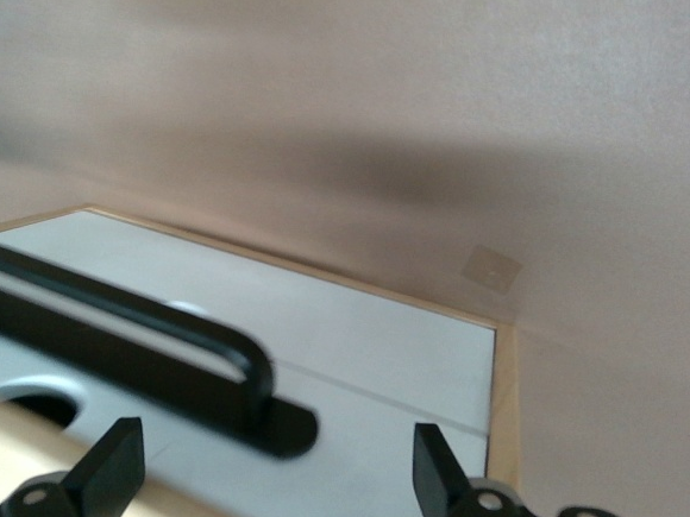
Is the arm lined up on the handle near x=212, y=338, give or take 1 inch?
No.
